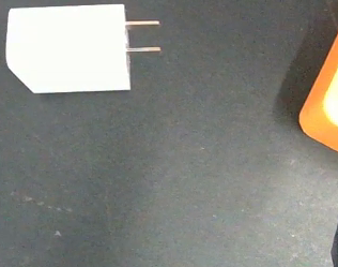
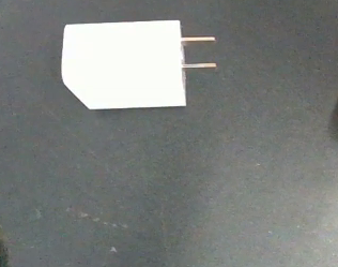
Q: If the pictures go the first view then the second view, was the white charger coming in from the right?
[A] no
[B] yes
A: A
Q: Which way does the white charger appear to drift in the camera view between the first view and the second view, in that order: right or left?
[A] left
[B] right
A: B
